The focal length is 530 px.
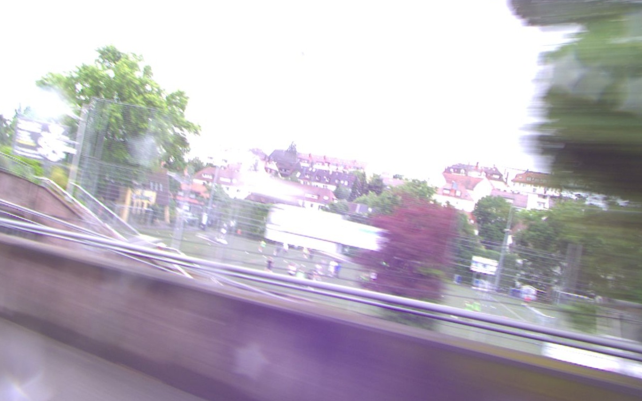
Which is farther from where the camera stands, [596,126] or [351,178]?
[351,178]

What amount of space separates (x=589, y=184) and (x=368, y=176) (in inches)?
813

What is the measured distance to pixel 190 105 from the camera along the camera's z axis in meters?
65.4

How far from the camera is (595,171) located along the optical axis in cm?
315

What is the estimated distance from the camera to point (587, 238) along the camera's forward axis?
11.5ft

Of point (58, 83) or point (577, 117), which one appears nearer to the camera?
point (577, 117)

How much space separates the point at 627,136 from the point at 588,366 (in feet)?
56.2

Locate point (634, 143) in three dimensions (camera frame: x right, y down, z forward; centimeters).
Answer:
(154, -27, 258)

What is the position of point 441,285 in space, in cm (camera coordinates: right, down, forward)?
(535, 364, 2316)

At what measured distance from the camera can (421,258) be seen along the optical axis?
66.3 feet

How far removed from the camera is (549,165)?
10.4 ft

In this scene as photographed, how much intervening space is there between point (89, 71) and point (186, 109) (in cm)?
1216

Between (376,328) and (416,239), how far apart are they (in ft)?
15.0

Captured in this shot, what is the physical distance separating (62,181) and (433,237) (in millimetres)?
18589

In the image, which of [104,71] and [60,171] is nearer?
[60,171]

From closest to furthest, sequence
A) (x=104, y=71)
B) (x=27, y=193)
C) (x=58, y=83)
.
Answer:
(x=27, y=193) → (x=104, y=71) → (x=58, y=83)

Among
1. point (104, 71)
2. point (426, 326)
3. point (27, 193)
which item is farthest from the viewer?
point (104, 71)

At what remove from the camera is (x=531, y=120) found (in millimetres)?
2937

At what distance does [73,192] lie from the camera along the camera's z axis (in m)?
27.3

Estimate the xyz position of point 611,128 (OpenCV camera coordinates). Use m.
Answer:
(1.45, -0.34, 2.61)

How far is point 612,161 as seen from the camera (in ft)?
10.3

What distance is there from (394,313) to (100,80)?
148 feet

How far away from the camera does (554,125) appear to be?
2909 mm
